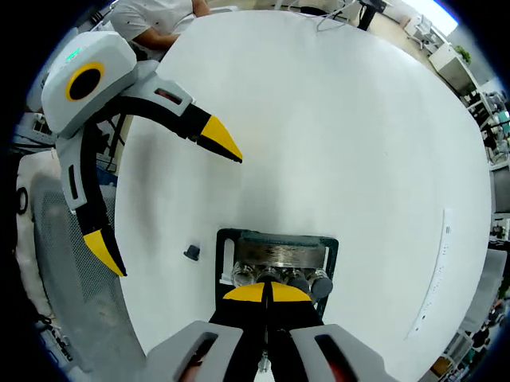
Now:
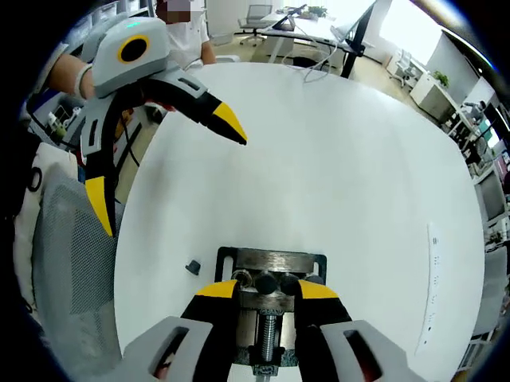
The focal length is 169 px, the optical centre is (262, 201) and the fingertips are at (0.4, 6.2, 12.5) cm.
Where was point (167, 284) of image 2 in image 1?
[167, 271]
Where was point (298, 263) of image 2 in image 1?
[307, 258]
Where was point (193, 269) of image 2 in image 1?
[191, 255]
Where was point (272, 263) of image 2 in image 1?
[278, 257]
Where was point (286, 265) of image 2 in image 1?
[293, 260]
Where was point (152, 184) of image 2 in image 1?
[142, 163]
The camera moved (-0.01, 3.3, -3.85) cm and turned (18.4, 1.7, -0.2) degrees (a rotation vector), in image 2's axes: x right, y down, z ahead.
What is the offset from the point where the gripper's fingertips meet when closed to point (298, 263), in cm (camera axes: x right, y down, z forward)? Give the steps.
Same point in image 1: (307, 258)
Lens distortion: small
Corrected for the turn = (307, 258) rotated by (-18.4, -1.7, 0.2) degrees = (309, 328)
Parallax in y = 328 - 263 = 65 px
Pixels from centre = 328 - 201 = 127 px
Depth = (focal length · move down - pixels from centre · move ahead) / parallax = (169 · 3.3 - 127 · (-3.85)) / 65 = (557.7 - (-488.95)) / 65 = 1046.65 / 65 = 16.1 cm
Right of the camera ≈ 3.7 cm
Down from the camera ≈ 6.4 cm
Offset = (right, down, depth) - fingertips = (3.7, 6.4, 16.1) - (0.4, 6.2, 12.5) = (3.3, 0.2, 3.6) cm
Would the fingertips close on that exact spot? no
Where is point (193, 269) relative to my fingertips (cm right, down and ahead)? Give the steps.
Same point in image 1: (191, 255)
Lens distortion: noticeable, but triangulation still works here
Corrected for the turn = (191, 255) rotated by (-18.4, -1.7, 0.2) degrees = (171, 325)
Parallax in y = 325 - 269 = 56 px
Pixels from centre = 325 - 201 = 124 px
Depth = (focal length · move down - pixels from centre · move ahead) / parallax = (169 · 3.3 - 124 · (-3.85)) / 56 = (557.7 - (-477.4)) / 56 = 1035.1 / 56 = 18.5 cm
Right of the camera ≈ -8.6 cm
Down from the camera ≈ 8.5 cm
Offset = (right, down, depth) - fingertips = (-8.6, 8.5, 18.5) - (0.4, 6.2, 12.5) = (-9.0, 2.3, 6.0) cm
Would the fingertips close on that exact spot? no
